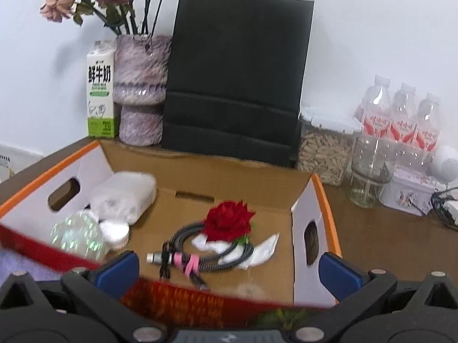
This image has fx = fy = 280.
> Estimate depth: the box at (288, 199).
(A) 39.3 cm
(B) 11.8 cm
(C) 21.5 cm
(A)
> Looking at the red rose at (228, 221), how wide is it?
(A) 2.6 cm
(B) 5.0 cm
(B)
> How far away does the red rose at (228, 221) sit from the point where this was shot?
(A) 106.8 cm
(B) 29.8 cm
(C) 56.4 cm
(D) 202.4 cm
(B)
